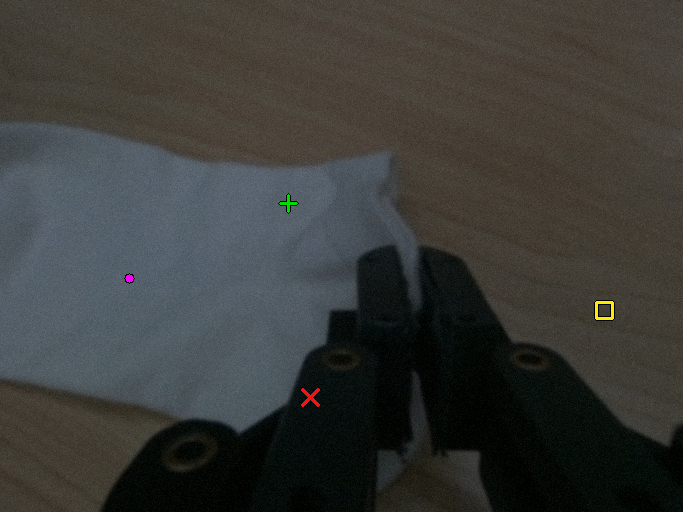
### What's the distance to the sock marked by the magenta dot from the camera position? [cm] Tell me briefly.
Depth: 12.3 centimetres.

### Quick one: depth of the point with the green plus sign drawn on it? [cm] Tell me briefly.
Roughly 13.3 centimetres.

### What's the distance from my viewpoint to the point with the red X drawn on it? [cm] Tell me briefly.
It's about 6.2 centimetres away.

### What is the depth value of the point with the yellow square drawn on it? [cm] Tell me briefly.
12.0 centimetres or so.

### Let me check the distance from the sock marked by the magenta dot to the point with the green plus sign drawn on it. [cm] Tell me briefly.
Approximately 4.6 centimetres.

